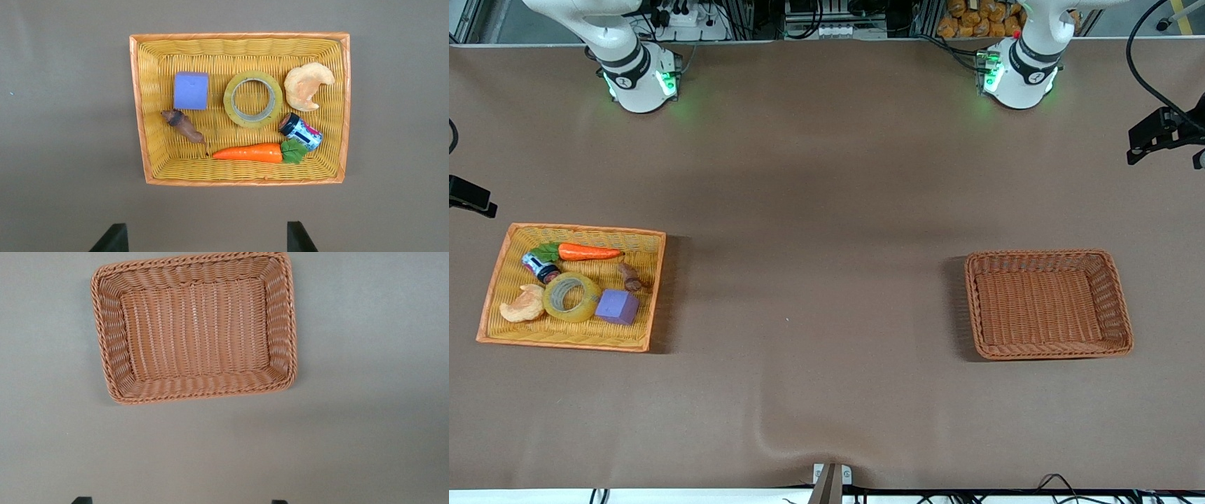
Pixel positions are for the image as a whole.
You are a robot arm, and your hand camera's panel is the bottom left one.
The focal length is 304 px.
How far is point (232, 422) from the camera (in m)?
0.62
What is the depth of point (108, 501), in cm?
66.2
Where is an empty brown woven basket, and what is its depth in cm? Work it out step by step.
Position in the image: (194, 392)
Opposite edges: (98, 336), (294, 317)
Span in the image = sqrt((294 - 98)^2 + (336 - 317)^2) = 197 px
Actual span: about 34.7 cm
Distance = focal length * actual span / span in the image = 304 * 34.7 / 197 = 53.5 cm
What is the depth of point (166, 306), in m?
0.58
